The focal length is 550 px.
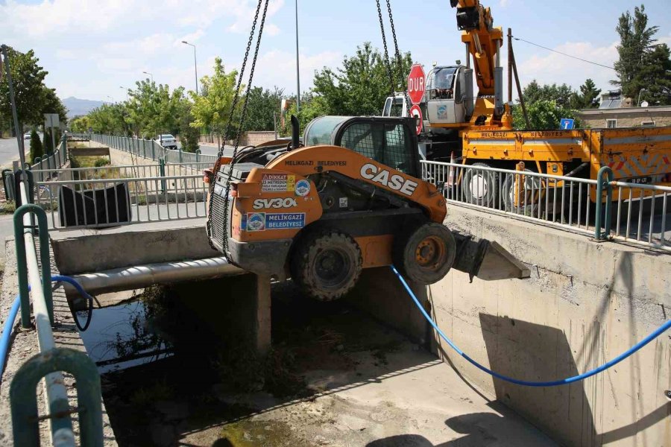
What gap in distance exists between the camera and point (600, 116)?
36.9 meters

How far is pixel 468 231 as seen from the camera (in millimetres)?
9953

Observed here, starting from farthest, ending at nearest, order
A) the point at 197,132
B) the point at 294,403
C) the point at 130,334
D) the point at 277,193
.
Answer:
the point at 197,132, the point at 130,334, the point at 294,403, the point at 277,193

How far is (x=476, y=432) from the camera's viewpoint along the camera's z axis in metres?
8.84

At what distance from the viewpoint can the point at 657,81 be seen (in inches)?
2211

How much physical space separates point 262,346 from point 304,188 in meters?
6.47

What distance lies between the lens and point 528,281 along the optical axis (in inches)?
340

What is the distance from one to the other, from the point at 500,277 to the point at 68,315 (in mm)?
5526

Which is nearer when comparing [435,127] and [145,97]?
[435,127]

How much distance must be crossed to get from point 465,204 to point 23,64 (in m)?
24.7

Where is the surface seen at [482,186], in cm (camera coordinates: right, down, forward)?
(273, -68, 1022)

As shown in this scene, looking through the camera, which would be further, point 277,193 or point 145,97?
point 145,97

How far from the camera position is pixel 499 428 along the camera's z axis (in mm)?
8867

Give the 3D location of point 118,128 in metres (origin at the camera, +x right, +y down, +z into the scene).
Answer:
(-23.54, -10.33, 59.88)

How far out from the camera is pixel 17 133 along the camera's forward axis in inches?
634

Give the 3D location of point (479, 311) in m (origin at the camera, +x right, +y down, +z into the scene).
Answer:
(2.60, 1.59, 9.91)

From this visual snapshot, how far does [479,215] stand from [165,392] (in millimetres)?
6701

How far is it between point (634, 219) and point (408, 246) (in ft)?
21.6

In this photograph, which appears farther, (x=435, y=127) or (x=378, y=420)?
(x=435, y=127)

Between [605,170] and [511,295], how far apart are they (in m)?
2.66

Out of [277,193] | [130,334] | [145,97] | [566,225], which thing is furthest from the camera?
[145,97]

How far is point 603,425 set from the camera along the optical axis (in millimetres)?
7516

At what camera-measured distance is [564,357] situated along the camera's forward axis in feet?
26.6
